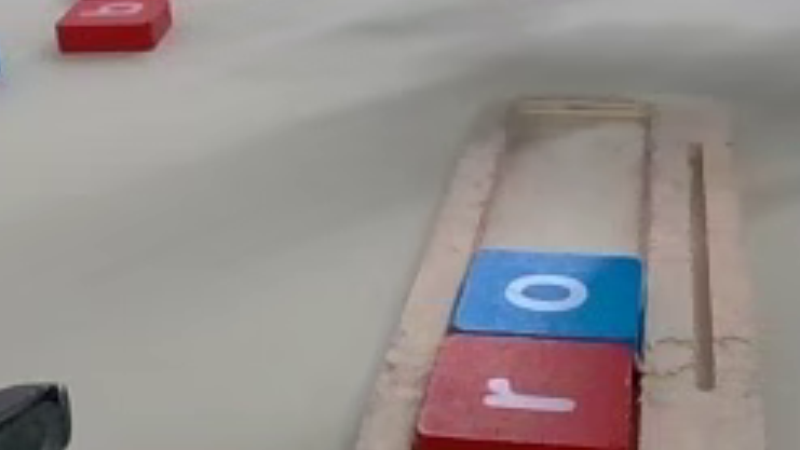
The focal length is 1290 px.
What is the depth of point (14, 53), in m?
0.40
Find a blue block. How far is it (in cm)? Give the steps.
Location: (519, 292)
Opposite edges: (463, 288), (644, 302)
Size in pixels = sqrt((644 - 463)**2 + (302 - 288)**2) = 182 px
Physical size ~ 3.0 cm
Depth = focal length * physical size / size in pixels = 1290 * 3.0 / 182 = 21.3 cm
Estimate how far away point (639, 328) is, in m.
0.20
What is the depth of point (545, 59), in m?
0.34
